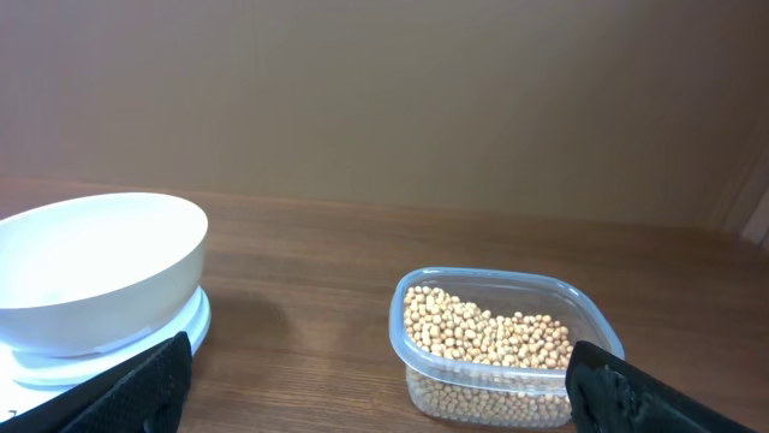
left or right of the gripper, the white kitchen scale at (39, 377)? left
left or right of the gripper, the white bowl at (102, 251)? left
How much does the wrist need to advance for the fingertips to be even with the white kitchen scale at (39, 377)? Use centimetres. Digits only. 11.8
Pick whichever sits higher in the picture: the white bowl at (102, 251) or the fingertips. the white bowl at (102, 251)
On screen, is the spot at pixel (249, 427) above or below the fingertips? below
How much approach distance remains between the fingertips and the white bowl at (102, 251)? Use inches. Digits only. 9.5
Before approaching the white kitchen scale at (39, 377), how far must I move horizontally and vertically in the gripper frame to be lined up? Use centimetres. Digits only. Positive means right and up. -23.1, -13.5
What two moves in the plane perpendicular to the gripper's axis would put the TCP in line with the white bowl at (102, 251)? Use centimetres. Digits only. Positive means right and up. -26.2, -11.0
